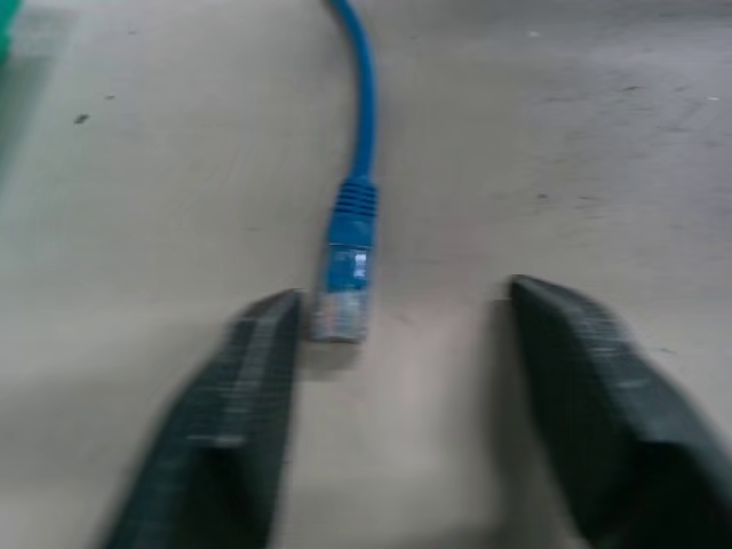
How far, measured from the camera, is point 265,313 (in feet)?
0.295

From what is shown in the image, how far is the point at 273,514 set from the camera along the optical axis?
0.072 m

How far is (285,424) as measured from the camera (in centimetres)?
8.3

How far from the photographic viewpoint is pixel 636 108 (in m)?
0.130

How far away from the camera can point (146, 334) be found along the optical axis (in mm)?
102

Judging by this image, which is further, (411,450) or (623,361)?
(411,450)

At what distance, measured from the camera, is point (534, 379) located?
89mm

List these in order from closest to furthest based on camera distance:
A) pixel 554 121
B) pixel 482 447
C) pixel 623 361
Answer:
pixel 623 361
pixel 482 447
pixel 554 121

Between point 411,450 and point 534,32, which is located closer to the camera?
point 411,450

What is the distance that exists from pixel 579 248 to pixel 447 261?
0.033 metres

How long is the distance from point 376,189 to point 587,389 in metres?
0.069

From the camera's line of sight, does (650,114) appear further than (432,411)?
Yes

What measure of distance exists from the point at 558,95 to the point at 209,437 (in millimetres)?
130

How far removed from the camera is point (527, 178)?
120 millimetres

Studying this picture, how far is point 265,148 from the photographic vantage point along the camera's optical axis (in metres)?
0.127

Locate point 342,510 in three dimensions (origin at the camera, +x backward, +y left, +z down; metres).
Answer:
(-0.084, 0.004, 0.044)

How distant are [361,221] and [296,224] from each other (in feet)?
0.058

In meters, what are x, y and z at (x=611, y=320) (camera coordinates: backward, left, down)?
(-0.074, -0.040, 0.007)

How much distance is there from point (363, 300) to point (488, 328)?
0.095 ft

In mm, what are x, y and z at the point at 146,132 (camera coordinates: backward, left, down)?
(-133, 65, -43)

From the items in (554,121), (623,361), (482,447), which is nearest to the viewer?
(623,361)

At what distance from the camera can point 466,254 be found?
0.364ft

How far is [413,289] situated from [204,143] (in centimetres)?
7.4
